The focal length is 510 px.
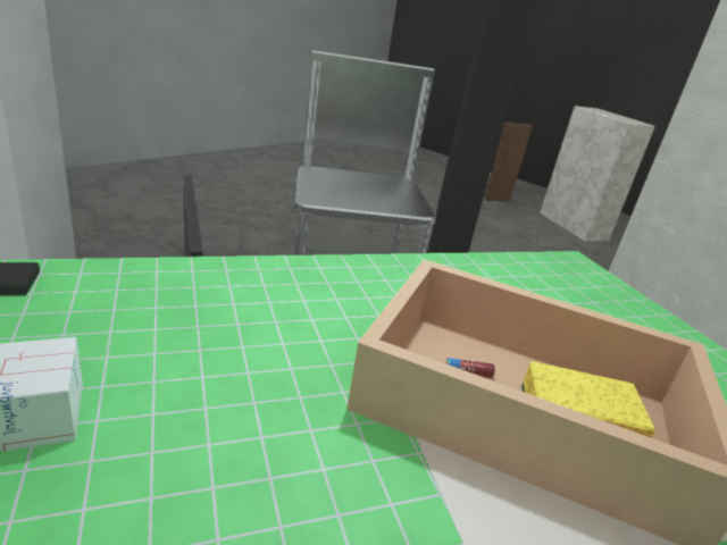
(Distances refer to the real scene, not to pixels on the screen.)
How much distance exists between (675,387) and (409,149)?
146.3 centimetres

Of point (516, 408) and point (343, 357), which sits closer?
point (516, 408)

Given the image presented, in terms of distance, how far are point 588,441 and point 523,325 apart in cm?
19.8

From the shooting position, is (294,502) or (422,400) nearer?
(294,502)

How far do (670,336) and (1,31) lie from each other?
1.396m

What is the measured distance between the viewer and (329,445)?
42.5cm

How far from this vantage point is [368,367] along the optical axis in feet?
1.436

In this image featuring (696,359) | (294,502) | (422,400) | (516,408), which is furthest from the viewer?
(696,359)

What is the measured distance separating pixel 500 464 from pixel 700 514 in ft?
0.468

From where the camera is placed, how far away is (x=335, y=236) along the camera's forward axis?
2481 mm

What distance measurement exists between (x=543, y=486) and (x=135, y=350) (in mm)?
390

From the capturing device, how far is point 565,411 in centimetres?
39.1

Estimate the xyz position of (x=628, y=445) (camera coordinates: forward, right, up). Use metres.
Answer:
(0.373, 0.194, -0.127)

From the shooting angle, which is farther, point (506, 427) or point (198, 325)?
point (198, 325)

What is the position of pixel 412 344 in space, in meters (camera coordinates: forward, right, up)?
(0.569, 0.055, -0.081)

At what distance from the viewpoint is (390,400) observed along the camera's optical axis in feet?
1.451

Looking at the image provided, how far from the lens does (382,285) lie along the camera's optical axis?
687mm

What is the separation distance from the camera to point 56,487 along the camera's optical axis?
0.355 meters

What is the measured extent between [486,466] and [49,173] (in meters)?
1.585

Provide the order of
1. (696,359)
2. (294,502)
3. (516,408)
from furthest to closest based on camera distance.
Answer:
(696,359) > (516,408) > (294,502)

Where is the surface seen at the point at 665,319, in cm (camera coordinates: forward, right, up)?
(72.1, 42.7, -6.7)

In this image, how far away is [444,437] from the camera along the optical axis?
435mm

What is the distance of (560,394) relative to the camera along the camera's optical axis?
473 mm
